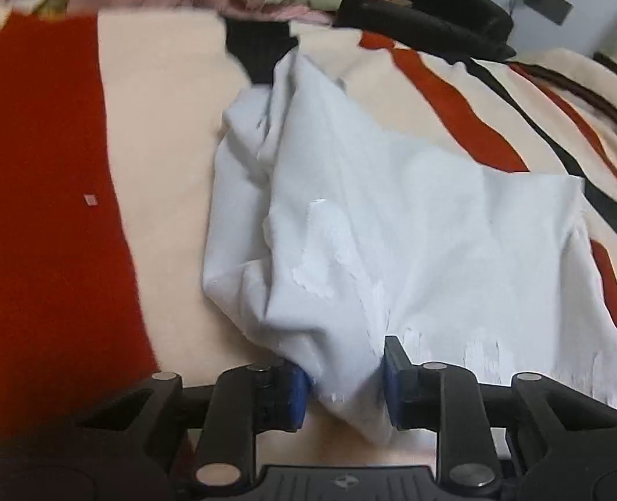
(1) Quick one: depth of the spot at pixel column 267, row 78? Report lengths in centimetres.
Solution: 34.4
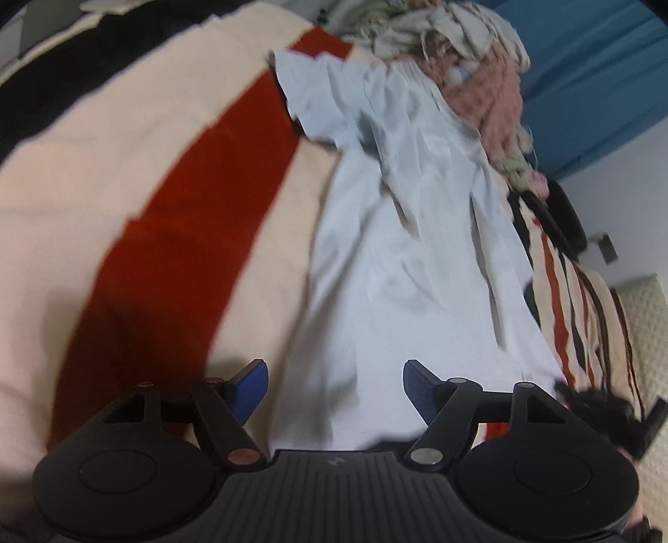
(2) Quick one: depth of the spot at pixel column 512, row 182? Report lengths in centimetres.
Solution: 121.2
